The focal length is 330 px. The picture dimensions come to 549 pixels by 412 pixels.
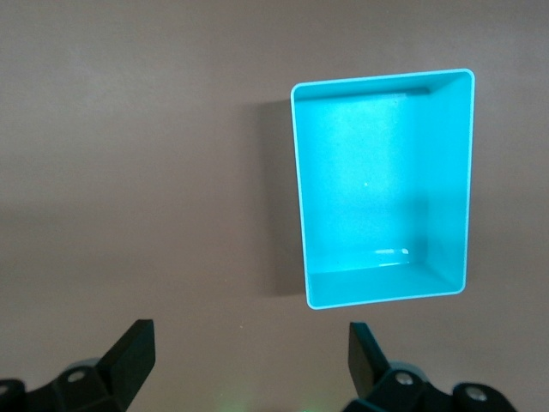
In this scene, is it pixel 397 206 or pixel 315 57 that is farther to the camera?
pixel 397 206

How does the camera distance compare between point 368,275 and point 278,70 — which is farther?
point 368,275

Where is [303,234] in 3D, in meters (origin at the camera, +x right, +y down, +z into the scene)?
(0.040, 0.042, 0.506)

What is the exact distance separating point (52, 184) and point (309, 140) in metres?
0.423

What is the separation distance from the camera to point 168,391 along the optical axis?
2.079 feet

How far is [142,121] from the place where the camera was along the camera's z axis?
51.9 centimetres

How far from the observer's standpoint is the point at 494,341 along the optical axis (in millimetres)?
641

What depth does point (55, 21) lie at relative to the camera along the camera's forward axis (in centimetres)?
48.1

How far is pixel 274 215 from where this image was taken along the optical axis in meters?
0.564

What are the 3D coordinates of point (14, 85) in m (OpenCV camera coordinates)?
(-0.398, -0.185, 0.499)

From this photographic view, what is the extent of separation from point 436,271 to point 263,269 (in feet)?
0.977

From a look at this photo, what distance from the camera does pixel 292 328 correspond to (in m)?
0.614

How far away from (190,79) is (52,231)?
0.343 m

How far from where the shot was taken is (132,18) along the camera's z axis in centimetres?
48.5

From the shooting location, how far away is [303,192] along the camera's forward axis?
0.556m

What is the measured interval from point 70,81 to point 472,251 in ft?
2.385

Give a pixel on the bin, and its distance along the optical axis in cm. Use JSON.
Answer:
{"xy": [382, 184], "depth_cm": 55.9}
